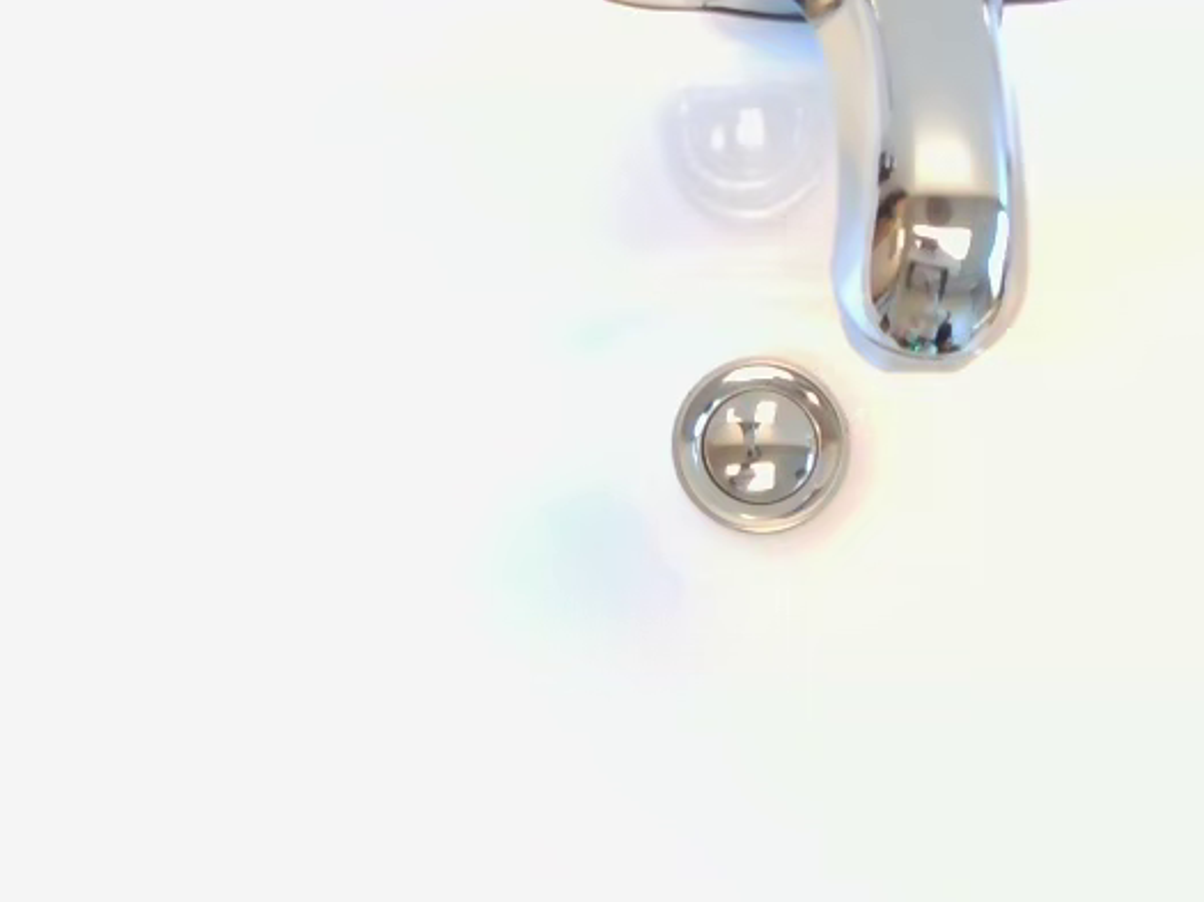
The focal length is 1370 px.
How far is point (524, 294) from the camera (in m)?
0.494
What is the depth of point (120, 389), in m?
0.501
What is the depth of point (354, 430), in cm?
49.4
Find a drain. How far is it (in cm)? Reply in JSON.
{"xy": [762, 441], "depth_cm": 47.4}
